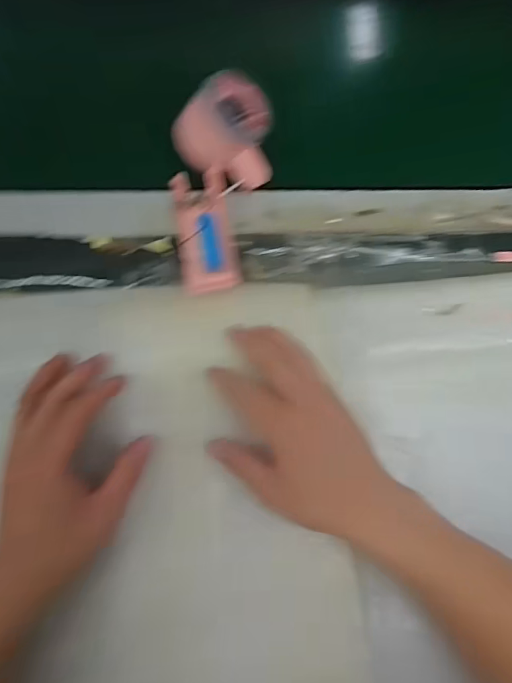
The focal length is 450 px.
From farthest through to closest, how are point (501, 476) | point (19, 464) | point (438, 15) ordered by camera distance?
point (438, 15) → point (501, 476) → point (19, 464)

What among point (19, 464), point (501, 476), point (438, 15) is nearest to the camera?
point (19, 464)

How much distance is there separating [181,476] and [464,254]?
293mm

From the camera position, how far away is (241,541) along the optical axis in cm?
33.2

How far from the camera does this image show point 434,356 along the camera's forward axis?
0.361 m

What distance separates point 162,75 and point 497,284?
0.502 metres

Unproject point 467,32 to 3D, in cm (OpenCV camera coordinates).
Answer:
(29.2, -42.7, 62.3)

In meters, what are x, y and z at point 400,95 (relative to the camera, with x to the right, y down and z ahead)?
(0.220, -0.373, 0.685)

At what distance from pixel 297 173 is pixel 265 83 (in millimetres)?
137

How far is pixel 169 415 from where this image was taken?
34.7 cm

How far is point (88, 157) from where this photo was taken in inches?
21.63

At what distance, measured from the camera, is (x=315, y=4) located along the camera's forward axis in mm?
638

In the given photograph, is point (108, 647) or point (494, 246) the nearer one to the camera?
point (108, 647)

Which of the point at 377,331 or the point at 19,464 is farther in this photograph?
the point at 377,331

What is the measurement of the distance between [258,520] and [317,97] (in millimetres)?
630

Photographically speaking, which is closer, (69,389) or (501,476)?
(69,389)

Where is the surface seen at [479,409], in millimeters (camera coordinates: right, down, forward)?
(178, 55, 355)

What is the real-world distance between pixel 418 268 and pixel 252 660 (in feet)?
1.052

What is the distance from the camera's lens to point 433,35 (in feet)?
2.096

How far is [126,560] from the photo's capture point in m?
0.308

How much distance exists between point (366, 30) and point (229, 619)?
0.748 m

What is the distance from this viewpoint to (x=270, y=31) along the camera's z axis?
25.43 inches

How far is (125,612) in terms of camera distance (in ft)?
1.002
